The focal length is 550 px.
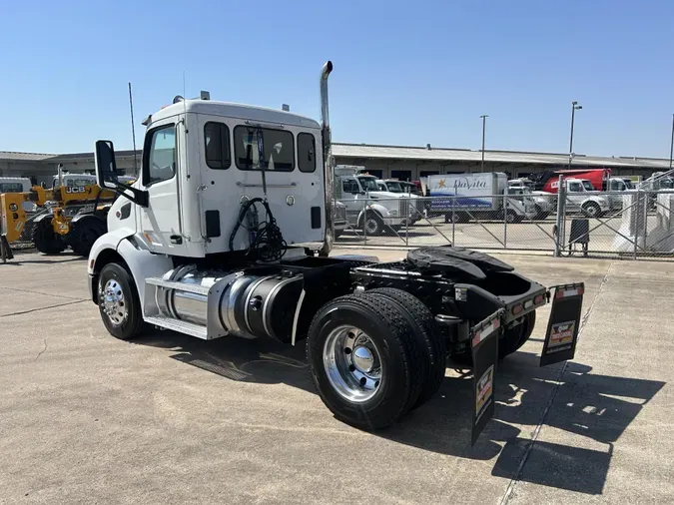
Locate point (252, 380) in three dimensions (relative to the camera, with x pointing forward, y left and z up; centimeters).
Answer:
(545, 85, -128)

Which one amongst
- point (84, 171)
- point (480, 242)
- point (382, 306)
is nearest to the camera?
point (382, 306)

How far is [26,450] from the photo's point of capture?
4.04 meters

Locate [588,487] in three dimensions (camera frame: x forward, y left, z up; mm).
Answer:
(3357, -1549, -1447)

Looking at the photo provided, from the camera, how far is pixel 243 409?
4711 mm

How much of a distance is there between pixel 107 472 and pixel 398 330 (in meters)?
2.22

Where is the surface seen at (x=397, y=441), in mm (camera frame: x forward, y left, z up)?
(4043, -451, -1402)

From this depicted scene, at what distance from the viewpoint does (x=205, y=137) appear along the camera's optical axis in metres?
5.77

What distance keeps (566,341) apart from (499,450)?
65.6 inches

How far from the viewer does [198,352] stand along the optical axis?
6441 millimetres

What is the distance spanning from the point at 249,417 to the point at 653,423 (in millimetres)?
3225

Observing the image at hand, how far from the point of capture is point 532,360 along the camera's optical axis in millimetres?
5918

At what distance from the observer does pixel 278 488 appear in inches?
135

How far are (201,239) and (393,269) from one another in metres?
2.17

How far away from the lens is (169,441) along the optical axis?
4125 mm

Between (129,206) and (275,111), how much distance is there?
2.23m

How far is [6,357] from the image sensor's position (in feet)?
20.8

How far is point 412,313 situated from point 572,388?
205 cm

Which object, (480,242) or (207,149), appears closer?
(207,149)

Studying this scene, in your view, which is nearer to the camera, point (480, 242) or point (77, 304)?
point (77, 304)

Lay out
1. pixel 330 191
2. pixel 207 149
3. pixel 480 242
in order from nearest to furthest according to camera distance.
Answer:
pixel 207 149
pixel 330 191
pixel 480 242

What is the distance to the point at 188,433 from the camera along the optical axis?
4.26m
